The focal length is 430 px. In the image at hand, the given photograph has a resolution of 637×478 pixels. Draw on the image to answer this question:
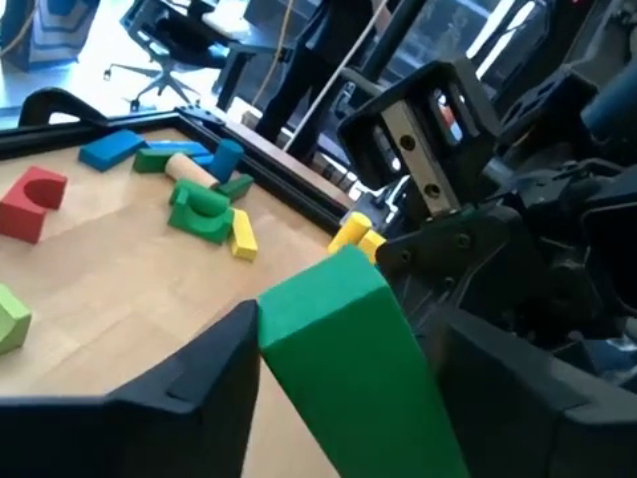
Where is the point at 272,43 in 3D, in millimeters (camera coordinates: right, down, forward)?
(-233, -982, 2151)

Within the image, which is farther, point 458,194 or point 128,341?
point 128,341

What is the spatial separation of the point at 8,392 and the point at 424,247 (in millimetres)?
237

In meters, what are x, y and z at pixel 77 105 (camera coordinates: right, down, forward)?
(-0.263, -0.145, 0.454)

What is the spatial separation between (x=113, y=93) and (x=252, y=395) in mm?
3040

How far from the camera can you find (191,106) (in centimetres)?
65.1

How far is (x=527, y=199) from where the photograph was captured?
0.526 feet

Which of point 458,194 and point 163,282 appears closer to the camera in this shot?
point 458,194

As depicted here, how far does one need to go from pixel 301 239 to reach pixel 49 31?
259.0 cm

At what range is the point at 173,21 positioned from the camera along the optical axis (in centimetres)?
252.3

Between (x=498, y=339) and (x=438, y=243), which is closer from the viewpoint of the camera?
(x=498, y=339)

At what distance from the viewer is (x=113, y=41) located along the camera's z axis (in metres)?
2.854

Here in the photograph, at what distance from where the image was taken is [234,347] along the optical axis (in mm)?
74

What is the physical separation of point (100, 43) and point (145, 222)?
9.936 ft

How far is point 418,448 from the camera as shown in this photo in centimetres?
9.7

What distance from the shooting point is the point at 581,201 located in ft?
0.498

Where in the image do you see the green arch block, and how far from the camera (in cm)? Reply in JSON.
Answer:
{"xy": [348, 365], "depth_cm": 9.0}

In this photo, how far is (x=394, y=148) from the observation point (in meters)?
0.173
